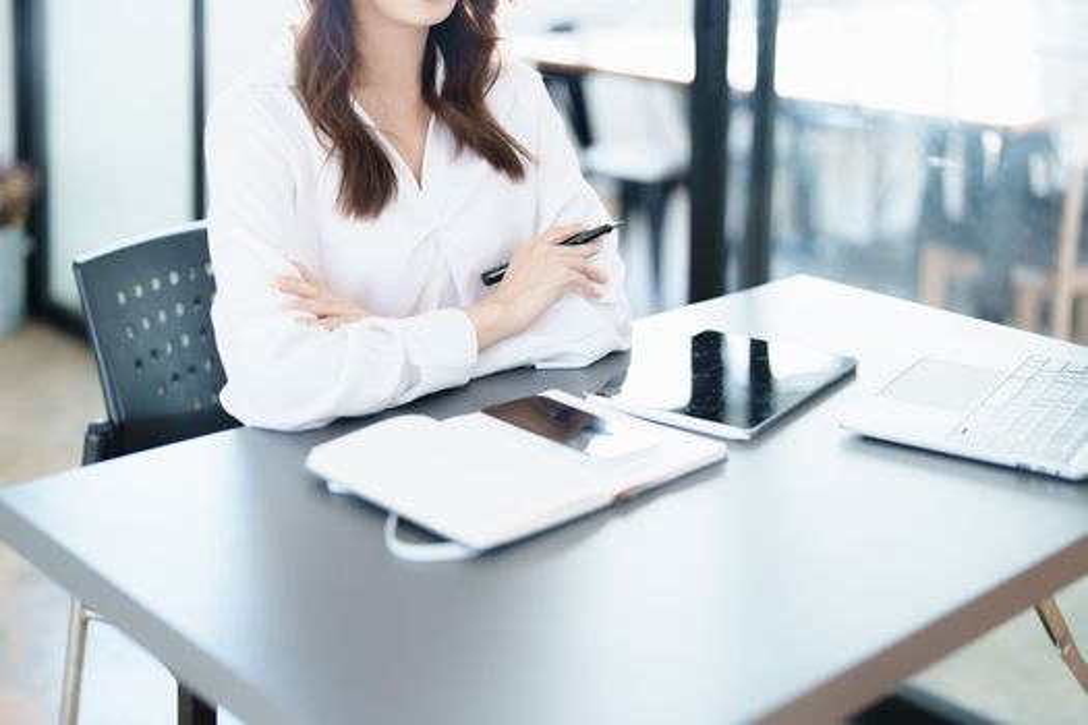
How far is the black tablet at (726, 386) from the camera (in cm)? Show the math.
Opposite edges: (598, 395), (855, 361)
True span ~ 32.8 cm
Span in pixels = sqrt((855 - 598)**2 + (395 - 361)**2) = 259 px
Focal length ~ 2330 px
Depth = focal length * true span / span in pixels = 2330 * 32.8 / 259 = 295.1 cm
